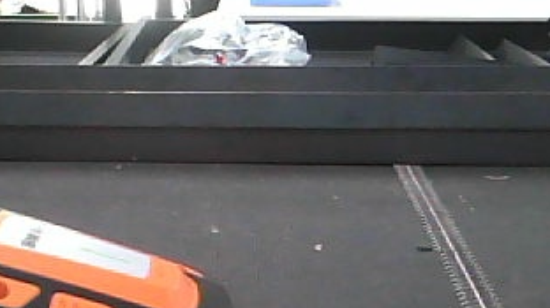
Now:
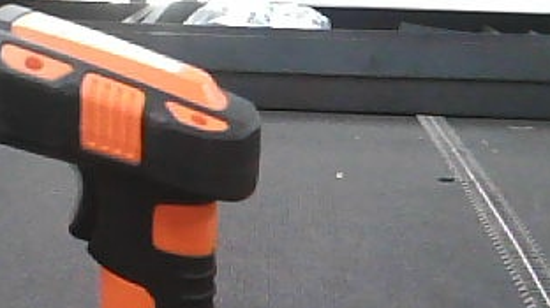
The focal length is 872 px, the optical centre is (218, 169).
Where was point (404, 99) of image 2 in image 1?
[381, 149]
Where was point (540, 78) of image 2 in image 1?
[515, 125]
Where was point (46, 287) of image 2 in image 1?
out of view
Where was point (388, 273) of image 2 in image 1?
out of view
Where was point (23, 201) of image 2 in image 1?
hidden
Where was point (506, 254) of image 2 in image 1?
out of view
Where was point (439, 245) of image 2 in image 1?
out of view
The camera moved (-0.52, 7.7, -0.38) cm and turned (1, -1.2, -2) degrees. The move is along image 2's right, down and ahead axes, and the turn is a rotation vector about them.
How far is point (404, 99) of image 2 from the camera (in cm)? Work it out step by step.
Match in image 1: (381, 149)
Lens distortion: small
Without the rotation = (381, 149) rotated by (-1, 1.2, 2) degrees = (400, 170)
Disparity in y = 170 - 99 = 71 px
Pixels from centre = 170 - 169 = 1 px
Depth = (focal length · move down - pixels from centre · move ahead) / disparity = (872 · 7.7 - 1 · (-0.38)) / 71 = (6714.4 - (-0.38)) / 71 = 6714.78 / 71 = 94.6 cm
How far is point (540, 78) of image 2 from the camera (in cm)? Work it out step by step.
Match in image 1: (515, 125)
Lens distortion: small
Without the rotation = (515, 125) rotated by (-1, 1.2, 2) degrees = (536, 151)
Disparity in y = 151 - 78 = 73 px
Pixels from centre = 151 - 169 = -18 px
Depth = (focal length · move down - pixels from centre · move ahead) / disparity = (872 · 7.7 - (-18) · (-0.38)) / 73 = (6714.4 - 6.84) / 73 = 6707.56 / 73 = 91.9 cm
